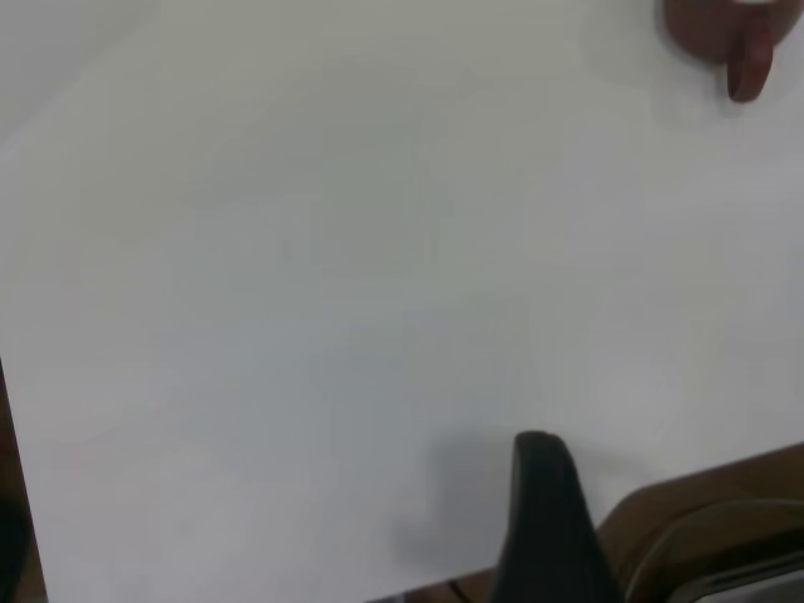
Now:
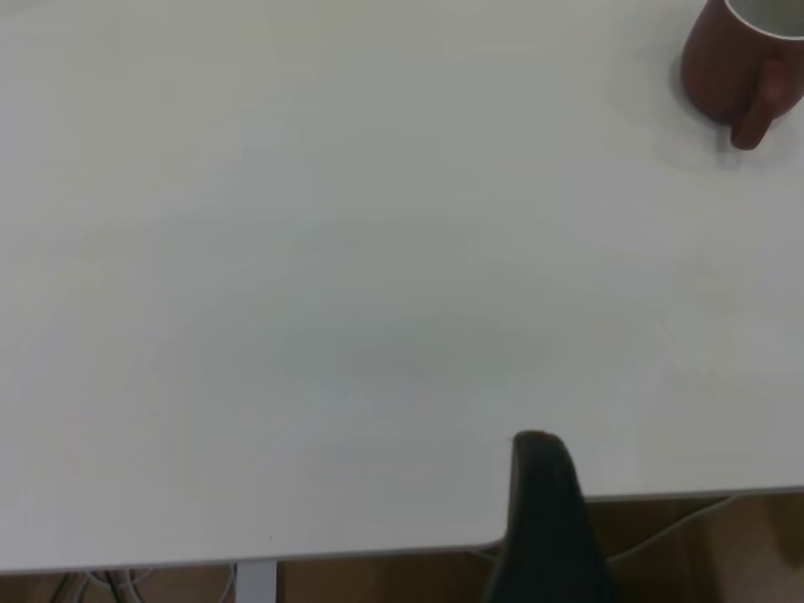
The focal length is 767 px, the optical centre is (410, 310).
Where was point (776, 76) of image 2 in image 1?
[762, 33]
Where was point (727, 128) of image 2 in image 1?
[724, 70]
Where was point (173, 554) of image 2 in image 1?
out of view
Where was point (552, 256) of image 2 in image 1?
[574, 262]
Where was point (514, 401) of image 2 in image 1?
[570, 414]
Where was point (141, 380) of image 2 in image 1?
[254, 471]
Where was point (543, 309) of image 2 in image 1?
[577, 319]
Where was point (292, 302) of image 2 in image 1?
[353, 369]
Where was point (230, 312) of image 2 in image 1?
[305, 392]
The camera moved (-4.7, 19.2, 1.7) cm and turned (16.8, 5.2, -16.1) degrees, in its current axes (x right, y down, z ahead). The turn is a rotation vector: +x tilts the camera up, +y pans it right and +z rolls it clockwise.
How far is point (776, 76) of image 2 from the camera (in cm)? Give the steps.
Same point in image 1: (762, 33)
Lens distortion: small
Corrected for the turn = (762, 33) rotated by (-16.8, -5.2, 16.1) degrees = (696, 361)
Shift in y = 361 - 76 = 285 px
Pixels from centre = 361 - 310 = 51 px
Depth = (focal length · move down - pixels from centre · move ahead) / shift = (767 · 19.2 - 51 · 1.7) / 285 = (14726.4 - 86.7) / 285 = 14639.7 / 285 = 51.4 cm
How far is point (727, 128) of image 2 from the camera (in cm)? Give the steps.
Same point in image 1: (724, 70)
Lens distortion: small
Corrected for the turn = (724, 70) rotated by (-16.8, -5.2, 16.1) degrees = (658, 383)
Shift in y = 383 - 128 = 255 px
Pixels from centre = 383 - 310 = 73 px
Depth = (focal length · move down - pixels from centre · move ahead) / shift = (767 · 19.2 - 73 · 1.7) / 255 = (14726.4 - 124.1) / 255 = 14602.3 / 255 = 57.3 cm
